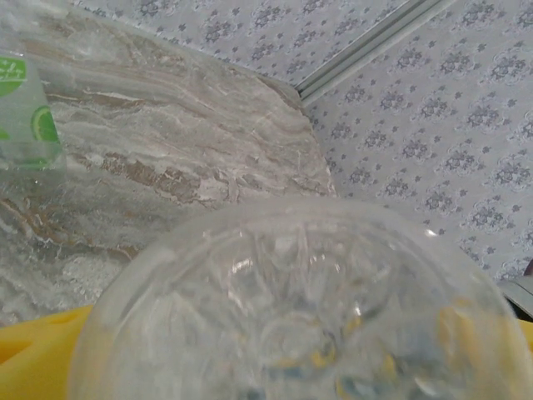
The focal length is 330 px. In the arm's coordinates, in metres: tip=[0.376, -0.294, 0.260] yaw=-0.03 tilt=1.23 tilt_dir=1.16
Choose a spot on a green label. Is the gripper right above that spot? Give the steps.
Green label: at (17, 75)
Spot straight below the gripper: (33, 388)
Offset right in the picture ≈ -0.103 m
Offset up in the picture ≈ 0.197 m
Picture right, in the arm's axes = (cos(yaw), sin(yaw)) = (cos(-0.03), sin(-0.03)) = (1.000, -0.030)
Picture up, in the arm's axes = (-sin(yaw), cos(yaw)) = (0.030, 1.000)
Move = offset right * picture right + offset up * picture up = -0.103 * (1.000, -0.030) + 0.197 * (0.030, 1.000) = (-0.097, 0.200) m
New position = tip + move = (0.376, -0.294) + (-0.097, 0.200) = (0.279, -0.094) m
Length of the move = sqrt((-0.097)^2 + 0.200^2) = 0.222 m
Lined up (within 0.02 m)? 0.222 >= 0.02, so no
